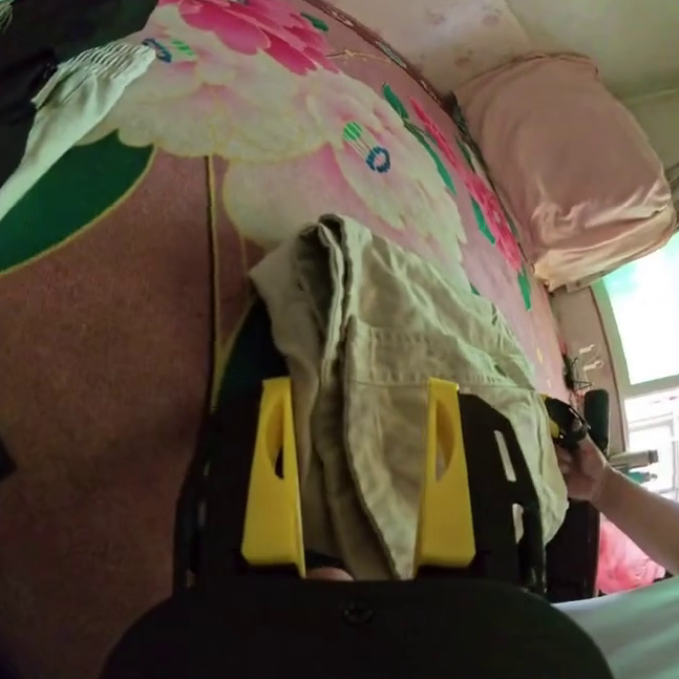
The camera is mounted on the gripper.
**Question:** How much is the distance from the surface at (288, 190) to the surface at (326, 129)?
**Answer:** Straight line: 17.2 centimeters.

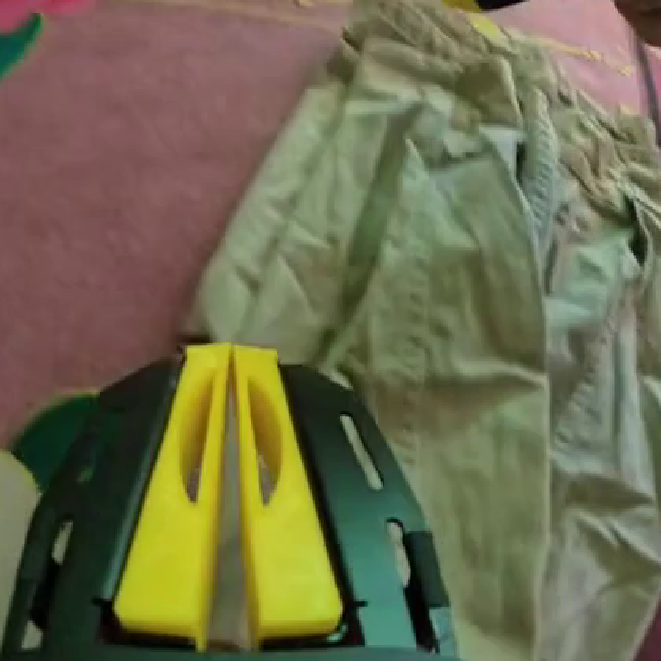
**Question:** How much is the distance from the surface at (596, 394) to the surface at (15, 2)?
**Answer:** Straight line: 64.9 centimeters.

